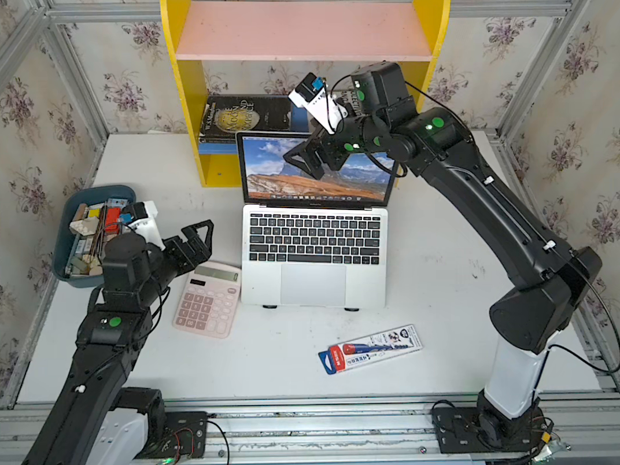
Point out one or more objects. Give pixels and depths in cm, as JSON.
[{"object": "blue red packaged tool", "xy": [383, 345], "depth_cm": 83.6}]
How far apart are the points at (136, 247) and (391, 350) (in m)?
0.53
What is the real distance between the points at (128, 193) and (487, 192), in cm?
80.9
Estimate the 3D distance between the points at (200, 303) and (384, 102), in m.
0.58
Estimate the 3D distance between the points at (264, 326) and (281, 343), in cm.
4.9
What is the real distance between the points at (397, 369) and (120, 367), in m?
0.53
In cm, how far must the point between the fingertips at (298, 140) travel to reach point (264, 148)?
6.8
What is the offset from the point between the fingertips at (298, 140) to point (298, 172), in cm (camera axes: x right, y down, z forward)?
0.1, 5.7, 7.0
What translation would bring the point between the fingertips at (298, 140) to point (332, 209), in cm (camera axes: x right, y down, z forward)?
7.3, 13.4, 13.2
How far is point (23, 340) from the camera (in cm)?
89.3
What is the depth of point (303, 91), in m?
0.62
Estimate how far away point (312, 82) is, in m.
0.62
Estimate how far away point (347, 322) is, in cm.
87.9
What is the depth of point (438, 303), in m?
0.91
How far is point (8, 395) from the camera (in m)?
0.83
